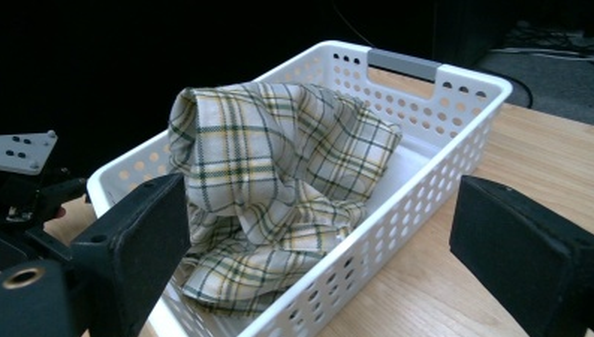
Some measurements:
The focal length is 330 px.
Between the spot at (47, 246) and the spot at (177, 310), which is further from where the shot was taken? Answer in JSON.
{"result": "spot at (47, 246)"}

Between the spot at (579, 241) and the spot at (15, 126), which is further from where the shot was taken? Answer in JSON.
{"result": "spot at (15, 126)"}

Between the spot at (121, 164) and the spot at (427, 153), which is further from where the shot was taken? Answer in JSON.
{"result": "spot at (427, 153)"}

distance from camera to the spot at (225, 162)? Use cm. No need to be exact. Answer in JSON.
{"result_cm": 15}

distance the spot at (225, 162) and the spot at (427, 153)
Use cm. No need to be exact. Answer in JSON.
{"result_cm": 24}

